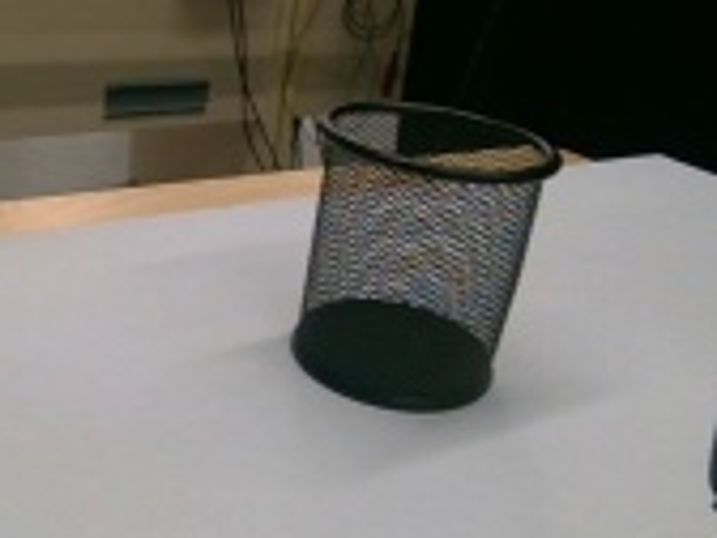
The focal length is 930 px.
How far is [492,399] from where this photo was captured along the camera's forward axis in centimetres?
38.2

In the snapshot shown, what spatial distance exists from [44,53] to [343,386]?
128.6cm

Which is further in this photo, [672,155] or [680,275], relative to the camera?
[672,155]

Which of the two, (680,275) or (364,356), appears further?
(680,275)

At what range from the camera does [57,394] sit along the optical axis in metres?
0.328

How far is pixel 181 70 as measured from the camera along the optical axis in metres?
1.646

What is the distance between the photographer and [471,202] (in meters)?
0.333

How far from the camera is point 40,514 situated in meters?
0.268

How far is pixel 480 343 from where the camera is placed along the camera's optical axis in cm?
36.7

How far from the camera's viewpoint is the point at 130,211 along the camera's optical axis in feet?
1.804

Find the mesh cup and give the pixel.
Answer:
(424, 258)

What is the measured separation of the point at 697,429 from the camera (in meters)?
0.390

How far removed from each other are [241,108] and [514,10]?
1.706ft

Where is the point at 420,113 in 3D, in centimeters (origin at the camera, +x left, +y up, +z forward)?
(-2.3, 6.4, 39.2)

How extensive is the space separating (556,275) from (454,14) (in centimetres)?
117.8

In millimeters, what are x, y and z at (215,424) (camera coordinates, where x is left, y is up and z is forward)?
(52, -56, 330)

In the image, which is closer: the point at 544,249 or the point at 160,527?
the point at 160,527

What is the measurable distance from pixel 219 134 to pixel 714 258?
4.304 ft
